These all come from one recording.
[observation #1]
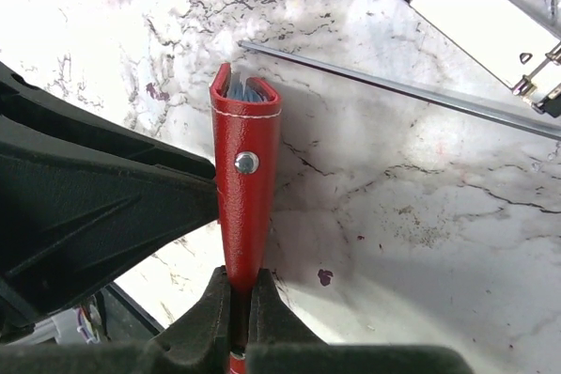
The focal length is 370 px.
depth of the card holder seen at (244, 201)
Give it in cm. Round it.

It's roughly 11 cm from the lens.

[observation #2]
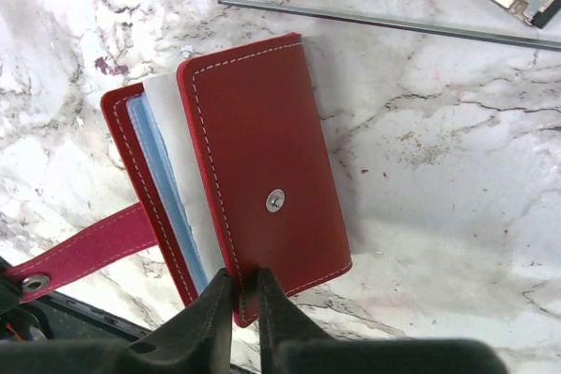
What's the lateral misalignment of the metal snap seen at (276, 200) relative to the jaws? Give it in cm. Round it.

1 cm right or so.

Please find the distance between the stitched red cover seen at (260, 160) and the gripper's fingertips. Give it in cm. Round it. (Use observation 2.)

About 5 cm straight-line.

